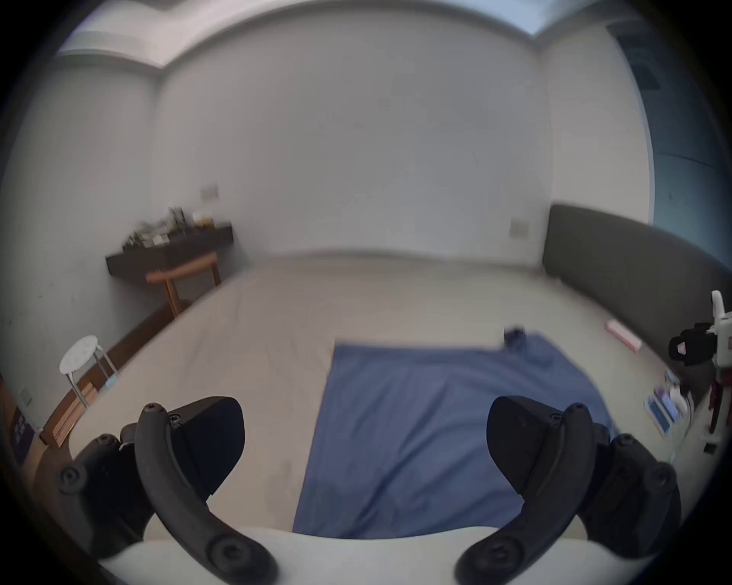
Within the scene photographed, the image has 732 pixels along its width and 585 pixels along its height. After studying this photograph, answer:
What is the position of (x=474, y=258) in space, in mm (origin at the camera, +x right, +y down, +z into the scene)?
(724, -237, 1323)

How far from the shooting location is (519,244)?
1.26 meters

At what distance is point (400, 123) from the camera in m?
1.01

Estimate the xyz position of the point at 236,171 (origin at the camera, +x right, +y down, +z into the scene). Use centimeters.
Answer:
(-87.0, -81.6, 112.8)

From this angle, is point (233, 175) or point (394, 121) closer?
point (394, 121)

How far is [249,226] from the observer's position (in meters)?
1.28

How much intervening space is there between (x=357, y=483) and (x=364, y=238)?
1.23 metres

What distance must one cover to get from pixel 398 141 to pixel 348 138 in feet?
0.97

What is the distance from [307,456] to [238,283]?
901mm

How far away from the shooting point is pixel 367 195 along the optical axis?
120.2cm

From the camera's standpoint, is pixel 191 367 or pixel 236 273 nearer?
pixel 191 367

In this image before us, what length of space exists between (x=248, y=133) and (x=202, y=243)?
2.555 feet

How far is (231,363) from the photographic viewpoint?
457 mm

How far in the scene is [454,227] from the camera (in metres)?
1.25

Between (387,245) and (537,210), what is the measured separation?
3.729ft

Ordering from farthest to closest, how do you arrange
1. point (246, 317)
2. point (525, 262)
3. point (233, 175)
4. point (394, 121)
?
point (525, 262) → point (233, 175) → point (394, 121) → point (246, 317)

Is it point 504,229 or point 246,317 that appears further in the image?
point 504,229

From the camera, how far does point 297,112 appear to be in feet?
3.22

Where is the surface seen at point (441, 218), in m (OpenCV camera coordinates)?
(0.464, -0.462, 1.238)

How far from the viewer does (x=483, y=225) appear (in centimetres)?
123.5

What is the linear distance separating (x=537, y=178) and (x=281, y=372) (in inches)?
71.41

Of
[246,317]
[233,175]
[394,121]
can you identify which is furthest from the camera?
[233,175]

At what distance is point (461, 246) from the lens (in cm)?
130.0
